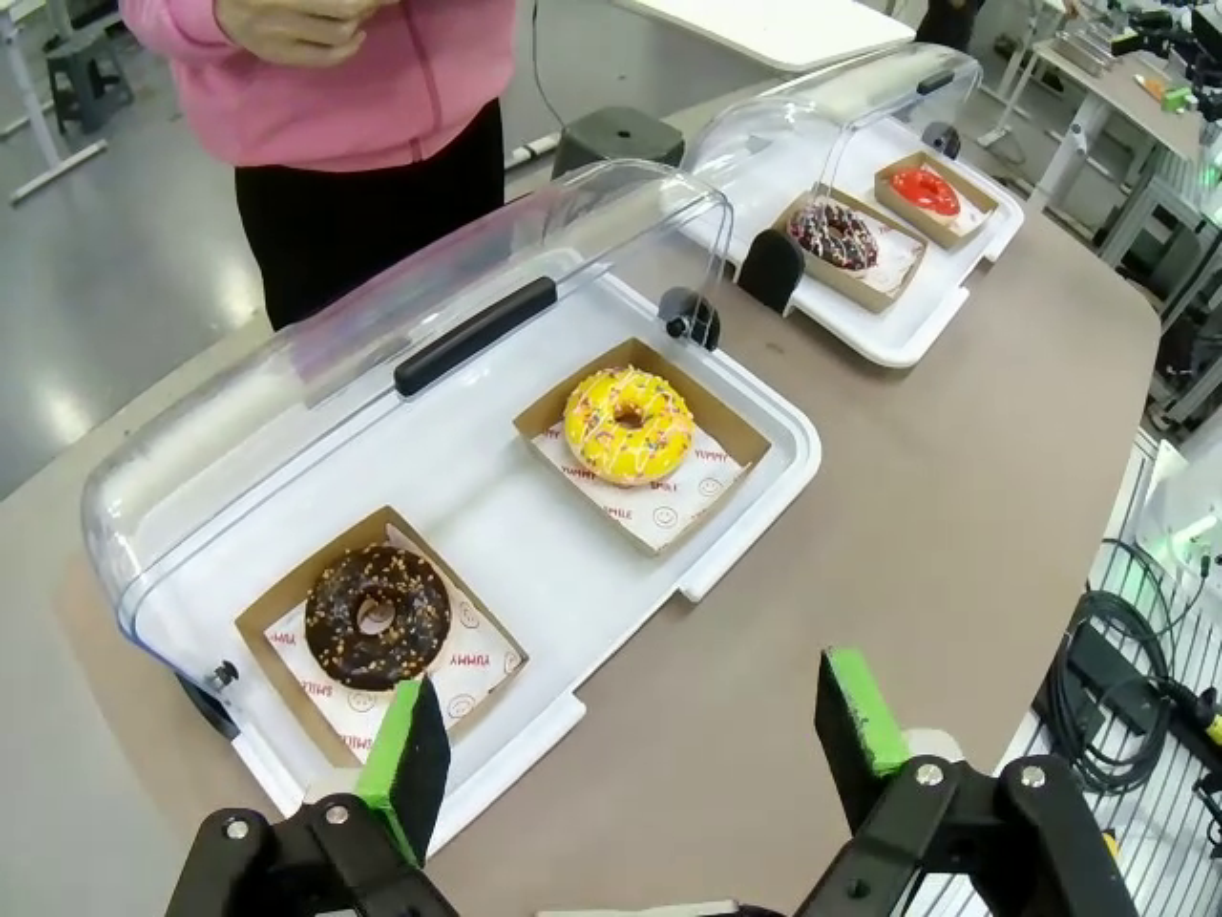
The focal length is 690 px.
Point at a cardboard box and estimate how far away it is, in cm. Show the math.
Pixel: (655, 514)
Edge pixels: (571, 375), (714, 504)
Size in pixels = √((714 − 571)² + (504 − 375)²) = 193 px
True size ≈ 14.2 cm
Depth = focal length × true size ÷ size in pixels = 690 × 14.2 ÷ 193 = 50.8 cm
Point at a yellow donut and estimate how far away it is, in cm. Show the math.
Pixel: (631, 428)
Edge pixels: (582, 381), (671, 470)
Size in pixels = √((671 − 582)² + (470 − 381)²) = 126 px
True size ≈ 9.1 cm
Depth = focal length × true size ÷ size in pixels = 690 × 9.1 ÷ 126 = 49.8 cm
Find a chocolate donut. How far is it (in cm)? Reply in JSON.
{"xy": [379, 574], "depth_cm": 40.6}
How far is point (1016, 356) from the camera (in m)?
0.64
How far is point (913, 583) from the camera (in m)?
0.49
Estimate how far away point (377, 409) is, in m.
0.30
